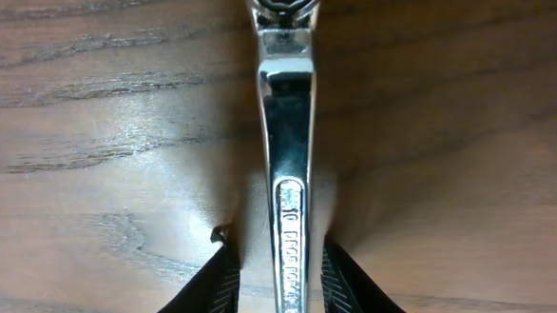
point (473, 134) z distance from camera	7.7 cm.
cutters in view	No.
distance camera to the steel wrench at pixel (287, 127)	6.7 cm.
depth to point (119, 241)	9.3 cm.
